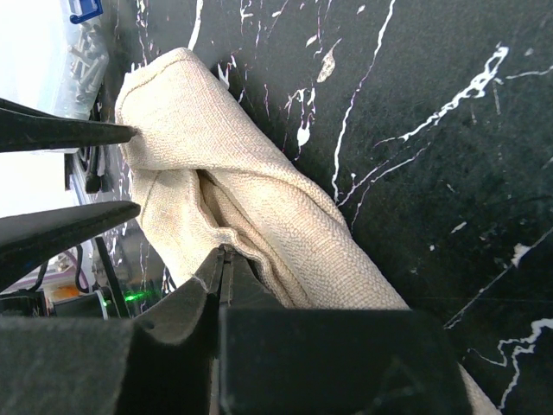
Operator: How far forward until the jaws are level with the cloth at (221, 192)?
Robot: About 17 millimetres
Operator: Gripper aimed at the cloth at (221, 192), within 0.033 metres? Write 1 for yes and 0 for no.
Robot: 1
